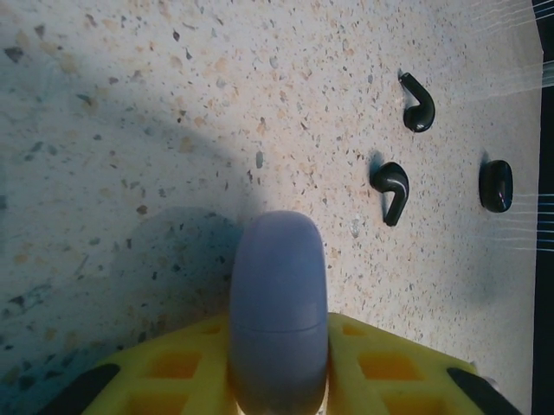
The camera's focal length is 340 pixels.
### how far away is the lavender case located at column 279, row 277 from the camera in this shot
roughly 6.2 cm

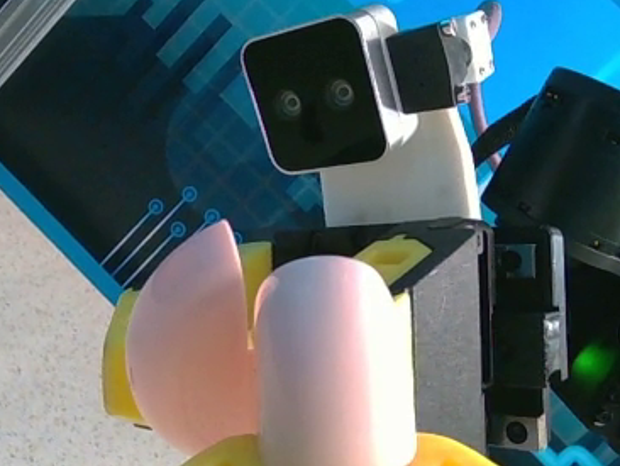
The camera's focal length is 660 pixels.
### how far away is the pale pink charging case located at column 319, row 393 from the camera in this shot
roughly 8.0 cm

